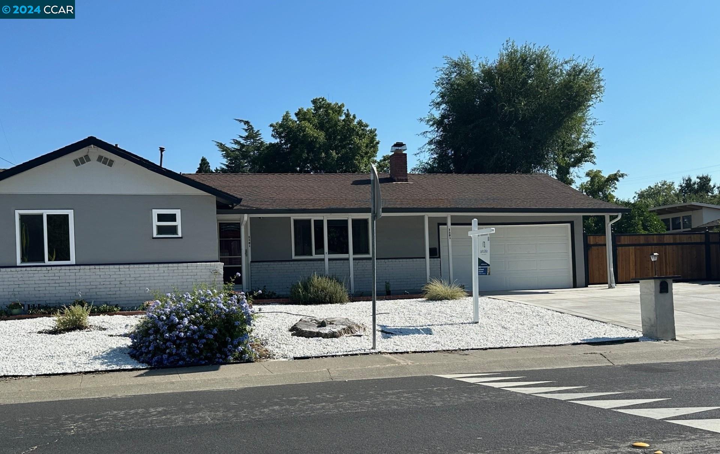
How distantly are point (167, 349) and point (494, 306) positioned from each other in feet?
26.9

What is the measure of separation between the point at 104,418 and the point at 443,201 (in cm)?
1414

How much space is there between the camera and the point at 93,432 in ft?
21.2

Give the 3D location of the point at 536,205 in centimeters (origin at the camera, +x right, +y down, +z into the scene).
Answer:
(530, -64, 2002)

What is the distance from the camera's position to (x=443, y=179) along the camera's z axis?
23.2 meters

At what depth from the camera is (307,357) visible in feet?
34.9

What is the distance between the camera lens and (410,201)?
19.6 metres

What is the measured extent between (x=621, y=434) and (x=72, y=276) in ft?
43.9

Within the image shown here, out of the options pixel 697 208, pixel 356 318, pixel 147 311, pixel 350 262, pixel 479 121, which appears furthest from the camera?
pixel 479 121

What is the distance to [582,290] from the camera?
66.7ft

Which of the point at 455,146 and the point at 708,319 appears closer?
the point at 708,319

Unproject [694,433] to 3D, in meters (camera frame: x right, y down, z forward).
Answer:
(2.99, 1.85, 5.95)

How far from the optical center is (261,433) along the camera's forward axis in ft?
20.6

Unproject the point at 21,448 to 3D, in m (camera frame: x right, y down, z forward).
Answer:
(-3.01, 1.97, 5.92)

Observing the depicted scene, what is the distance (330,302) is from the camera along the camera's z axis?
16.9 m

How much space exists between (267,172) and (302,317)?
26.1m

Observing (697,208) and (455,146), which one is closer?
(697,208)

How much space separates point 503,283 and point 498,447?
51.6ft

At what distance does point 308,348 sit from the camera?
11102mm

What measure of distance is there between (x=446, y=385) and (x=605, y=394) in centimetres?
191

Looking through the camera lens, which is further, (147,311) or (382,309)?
(382,309)

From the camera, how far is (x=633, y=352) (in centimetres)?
1097

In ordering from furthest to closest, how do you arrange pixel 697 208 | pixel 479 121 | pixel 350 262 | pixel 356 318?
pixel 479 121 > pixel 697 208 > pixel 350 262 > pixel 356 318
